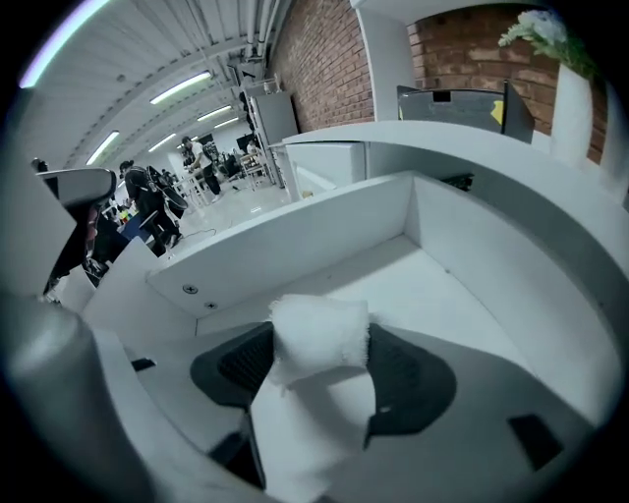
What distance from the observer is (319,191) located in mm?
265

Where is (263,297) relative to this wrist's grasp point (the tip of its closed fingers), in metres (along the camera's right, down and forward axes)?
(-0.050, -0.005, 0.043)

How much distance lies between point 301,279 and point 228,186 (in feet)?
14.214

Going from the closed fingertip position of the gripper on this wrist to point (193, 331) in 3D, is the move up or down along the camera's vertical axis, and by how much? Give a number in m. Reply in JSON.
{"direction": "down", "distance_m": 0.036}

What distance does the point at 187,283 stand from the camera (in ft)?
0.362

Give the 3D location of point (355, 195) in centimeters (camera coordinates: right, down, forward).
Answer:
(3.3, -5.0, 12.3)

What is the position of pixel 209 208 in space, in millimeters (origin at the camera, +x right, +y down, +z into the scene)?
(-2169, -887, 2552)

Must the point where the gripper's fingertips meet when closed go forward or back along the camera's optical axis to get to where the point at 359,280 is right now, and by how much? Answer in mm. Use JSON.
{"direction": "forward", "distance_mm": 40}

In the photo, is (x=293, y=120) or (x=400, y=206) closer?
(x=400, y=206)

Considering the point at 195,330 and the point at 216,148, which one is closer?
the point at 195,330

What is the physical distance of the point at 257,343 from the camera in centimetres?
7.0

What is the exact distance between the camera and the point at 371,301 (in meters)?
0.129

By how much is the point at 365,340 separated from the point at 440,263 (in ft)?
0.413

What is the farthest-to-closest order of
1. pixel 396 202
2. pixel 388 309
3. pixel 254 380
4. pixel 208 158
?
pixel 208 158 > pixel 396 202 > pixel 388 309 > pixel 254 380

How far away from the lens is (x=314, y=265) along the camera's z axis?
0.156 meters

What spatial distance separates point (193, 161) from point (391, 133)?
3.979 m

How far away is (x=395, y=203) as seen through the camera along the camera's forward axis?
0.471ft

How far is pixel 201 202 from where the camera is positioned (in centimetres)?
275.9

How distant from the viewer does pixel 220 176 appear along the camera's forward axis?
3.218m

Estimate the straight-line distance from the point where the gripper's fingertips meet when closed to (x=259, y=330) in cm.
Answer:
4.1

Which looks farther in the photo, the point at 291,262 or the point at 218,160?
the point at 218,160

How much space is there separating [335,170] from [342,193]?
8.5 cm

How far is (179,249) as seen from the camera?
5.643ft

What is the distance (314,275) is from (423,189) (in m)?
0.143

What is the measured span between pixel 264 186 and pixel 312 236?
9.644ft

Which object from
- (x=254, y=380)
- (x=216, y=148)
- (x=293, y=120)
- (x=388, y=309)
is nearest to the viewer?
(x=254, y=380)

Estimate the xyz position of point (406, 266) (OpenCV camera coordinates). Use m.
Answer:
(0.095, 0.015, 0.145)
